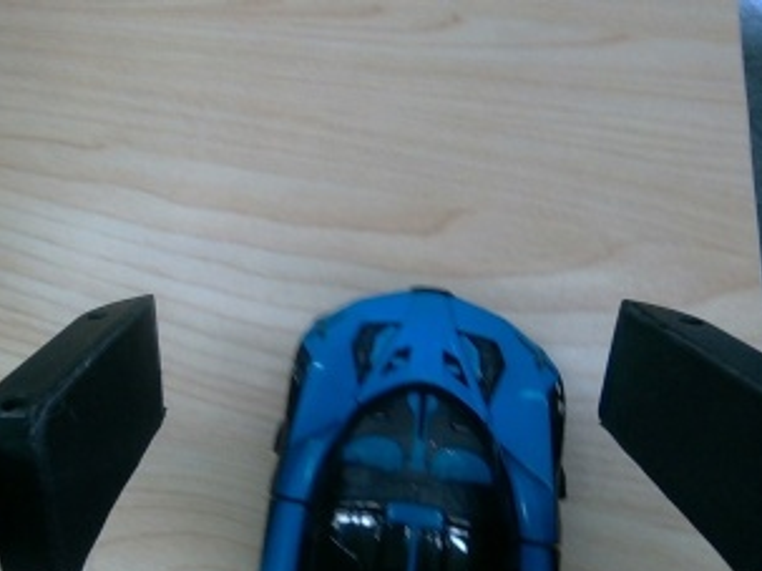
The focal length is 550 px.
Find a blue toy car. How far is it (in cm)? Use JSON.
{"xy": [413, 516], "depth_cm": 11.4}
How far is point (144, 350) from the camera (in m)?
0.091
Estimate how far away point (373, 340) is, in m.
0.141
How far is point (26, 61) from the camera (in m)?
0.230
